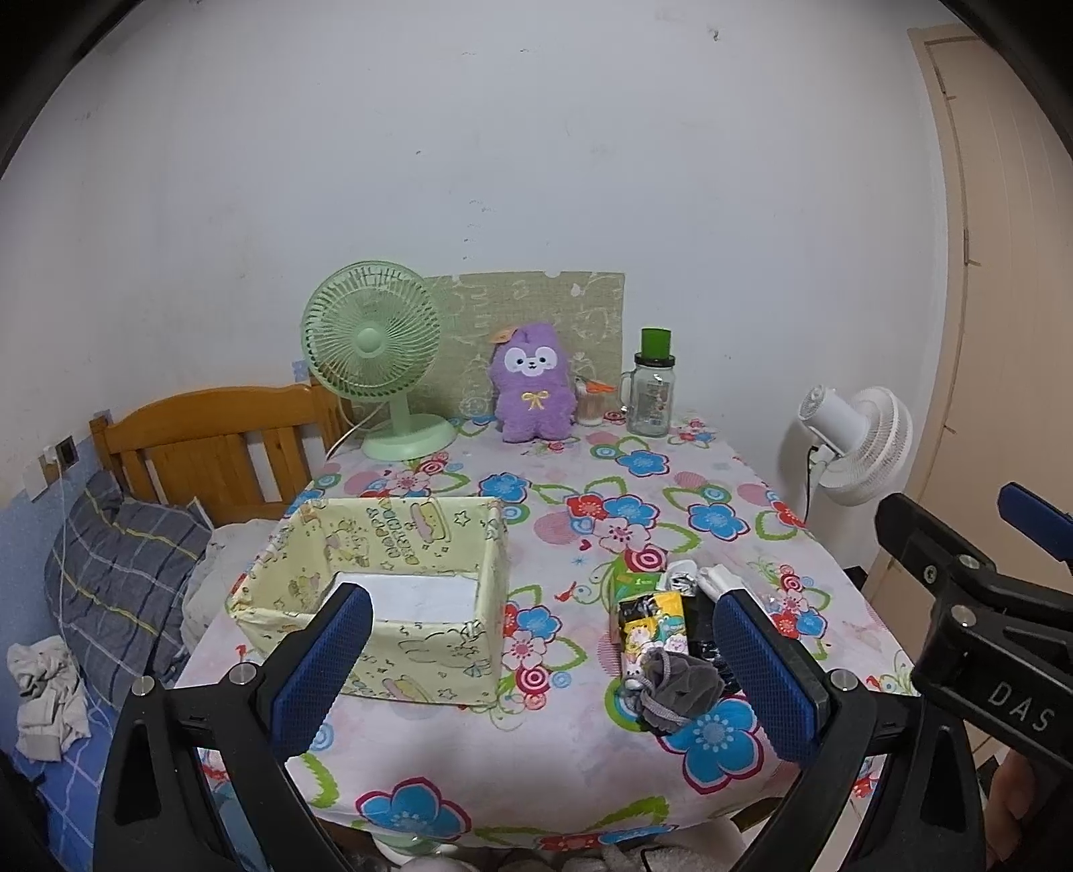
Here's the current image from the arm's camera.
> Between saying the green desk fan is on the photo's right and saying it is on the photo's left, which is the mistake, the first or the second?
the first
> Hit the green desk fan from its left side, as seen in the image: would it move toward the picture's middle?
yes
